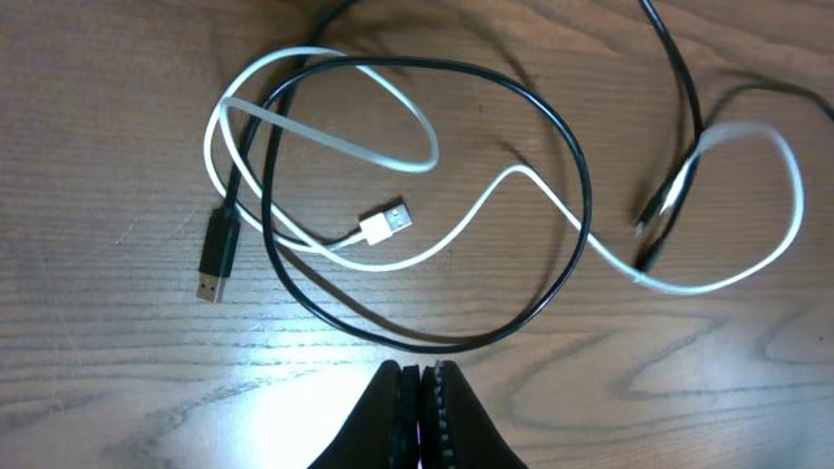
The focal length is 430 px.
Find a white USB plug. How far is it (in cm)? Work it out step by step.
Position in the image: (383, 222)
Endpoints: (364, 233), (407, 211)
Size in pixels = sqrt((407 - 364)^2 + (233 - 211)^2) = 48 px
Physical size ≈ 2.6 cm
Depth = focal length * physical size / size in pixels = 430 * 2.6 / 48 = 23.3 cm
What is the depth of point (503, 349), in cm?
27.2
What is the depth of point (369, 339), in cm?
24.1
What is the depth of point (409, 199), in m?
0.233
